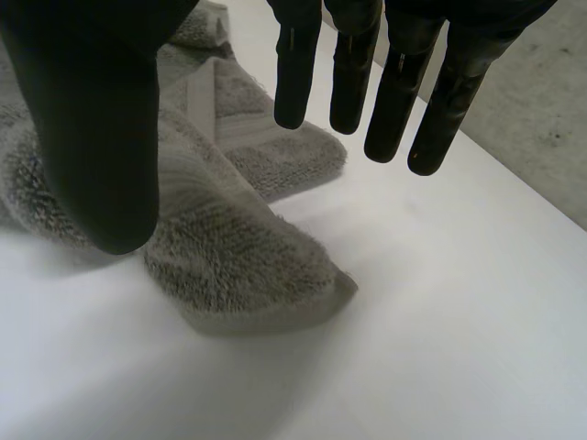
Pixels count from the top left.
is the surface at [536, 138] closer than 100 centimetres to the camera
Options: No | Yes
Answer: Yes
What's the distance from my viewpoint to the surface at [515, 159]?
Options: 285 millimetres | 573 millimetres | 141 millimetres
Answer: 573 millimetres
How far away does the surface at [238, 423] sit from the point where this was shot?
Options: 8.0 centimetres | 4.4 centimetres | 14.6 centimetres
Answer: 14.6 centimetres
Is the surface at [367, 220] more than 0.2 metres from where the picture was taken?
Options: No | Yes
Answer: Yes
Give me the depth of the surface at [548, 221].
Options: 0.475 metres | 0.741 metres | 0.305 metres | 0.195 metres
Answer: 0.475 metres
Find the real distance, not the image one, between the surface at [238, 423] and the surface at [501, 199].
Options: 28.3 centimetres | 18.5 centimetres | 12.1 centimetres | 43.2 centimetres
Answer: 43.2 centimetres
